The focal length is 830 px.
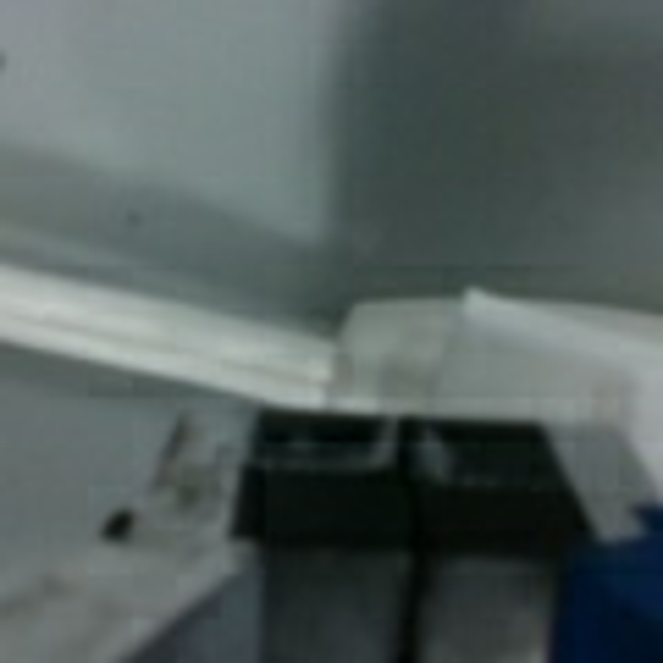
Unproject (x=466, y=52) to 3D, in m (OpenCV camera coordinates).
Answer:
(0.009, -0.025, 0.070)

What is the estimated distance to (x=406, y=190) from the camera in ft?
0.247

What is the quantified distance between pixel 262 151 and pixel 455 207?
0.059ft

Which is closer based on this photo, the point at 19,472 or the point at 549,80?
the point at 549,80

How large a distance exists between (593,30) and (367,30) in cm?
1.8

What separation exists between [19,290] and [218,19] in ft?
0.093

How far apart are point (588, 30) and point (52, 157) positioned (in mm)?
47

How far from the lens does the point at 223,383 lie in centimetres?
7.3

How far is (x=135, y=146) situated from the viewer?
7.4 cm

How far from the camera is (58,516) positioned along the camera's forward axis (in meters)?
0.094

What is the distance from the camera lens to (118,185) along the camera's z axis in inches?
2.99

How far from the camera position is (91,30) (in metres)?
0.071

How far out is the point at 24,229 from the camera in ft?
0.256

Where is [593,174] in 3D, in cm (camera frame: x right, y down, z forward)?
(2.1, -1.6, 7.4)

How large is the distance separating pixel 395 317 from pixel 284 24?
1.05 inches

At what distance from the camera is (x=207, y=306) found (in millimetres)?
81

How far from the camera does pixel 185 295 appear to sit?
0.263 ft

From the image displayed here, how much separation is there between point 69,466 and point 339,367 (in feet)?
0.118

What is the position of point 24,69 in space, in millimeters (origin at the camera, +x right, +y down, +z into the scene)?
(-28, -24, 72)
